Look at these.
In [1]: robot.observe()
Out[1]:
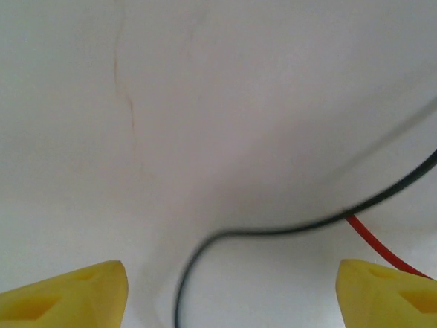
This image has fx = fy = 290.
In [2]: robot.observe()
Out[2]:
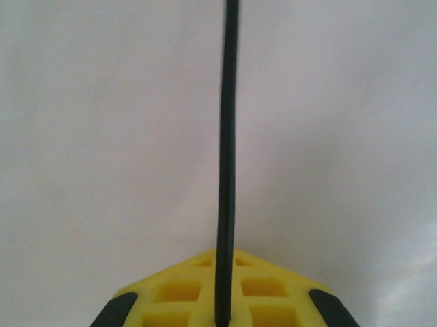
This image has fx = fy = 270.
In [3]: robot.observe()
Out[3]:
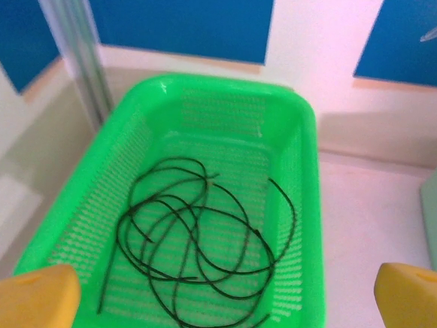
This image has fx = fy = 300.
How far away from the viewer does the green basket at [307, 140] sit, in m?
0.370 m
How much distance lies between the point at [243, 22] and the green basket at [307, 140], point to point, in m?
0.174 m
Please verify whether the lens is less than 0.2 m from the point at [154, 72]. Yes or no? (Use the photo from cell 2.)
yes
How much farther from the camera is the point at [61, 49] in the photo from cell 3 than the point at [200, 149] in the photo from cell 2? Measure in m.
0.324 m
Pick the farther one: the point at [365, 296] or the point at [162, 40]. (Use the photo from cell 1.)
the point at [162, 40]
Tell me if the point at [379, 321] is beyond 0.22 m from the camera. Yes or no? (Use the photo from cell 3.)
yes
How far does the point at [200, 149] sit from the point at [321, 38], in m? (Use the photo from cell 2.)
0.053 m
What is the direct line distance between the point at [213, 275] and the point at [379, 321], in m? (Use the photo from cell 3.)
0.189 m
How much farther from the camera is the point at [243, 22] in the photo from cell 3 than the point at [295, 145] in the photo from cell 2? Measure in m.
0.297 m
